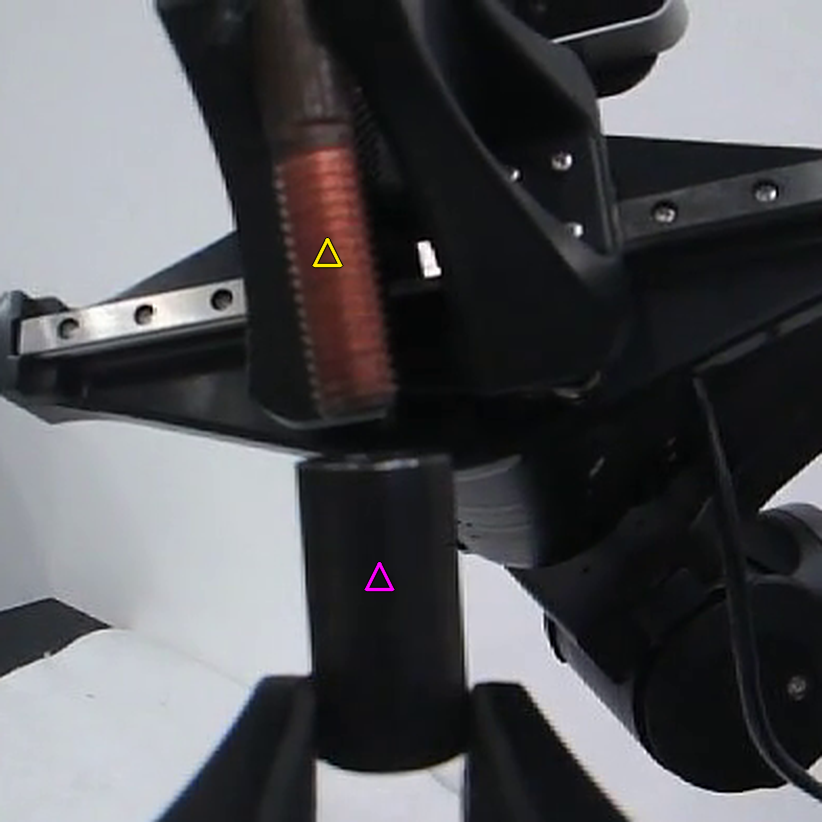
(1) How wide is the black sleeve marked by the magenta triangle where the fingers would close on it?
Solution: Approx. 1.7 centimeters.
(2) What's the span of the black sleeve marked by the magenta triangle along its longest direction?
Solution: Approx. 3.3 centimeters.
